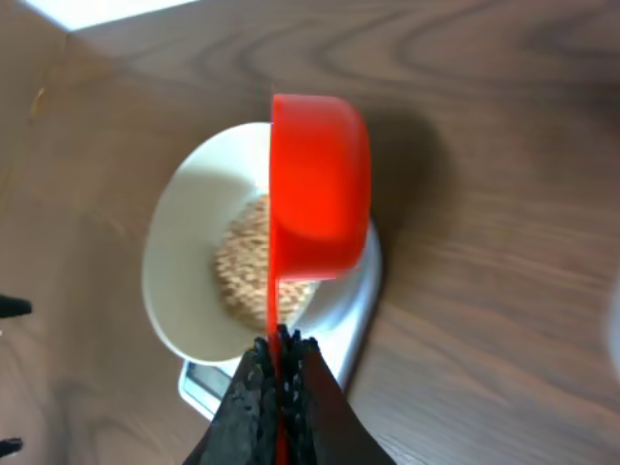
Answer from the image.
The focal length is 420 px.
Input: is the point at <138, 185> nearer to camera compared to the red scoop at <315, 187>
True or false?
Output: False
